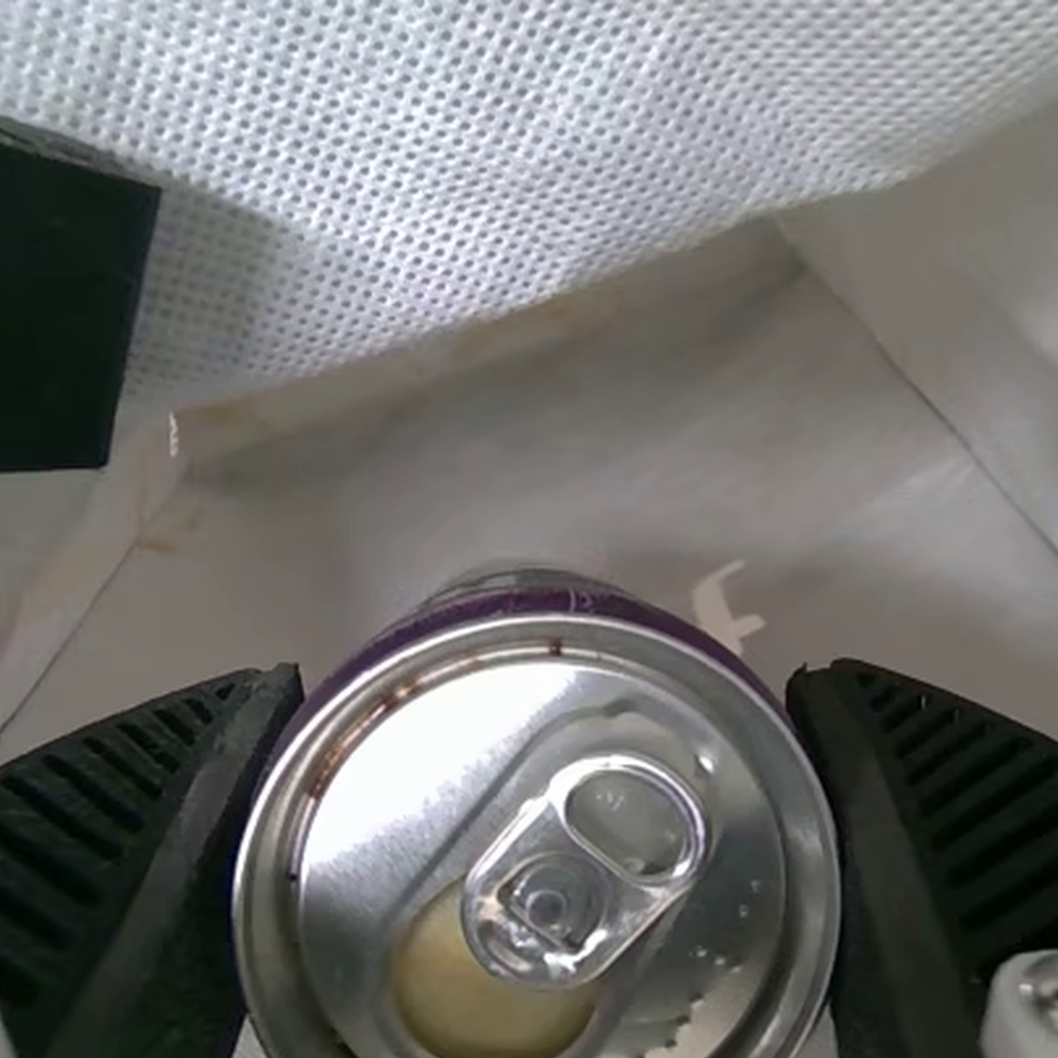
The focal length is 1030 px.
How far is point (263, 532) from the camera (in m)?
0.402
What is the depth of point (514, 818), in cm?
9.4
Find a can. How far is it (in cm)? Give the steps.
Location: (538, 870)
Edges: (283, 743), (797, 1052)
Apparent size = √((797 - 283)² + (1052 - 743)²) = 600 px
Actual size ≈ 5.5 cm
Distance = focal length × actual size / apparent size = 1030 × 5.5 / 600 = 9.4 cm
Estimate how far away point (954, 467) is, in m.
0.348
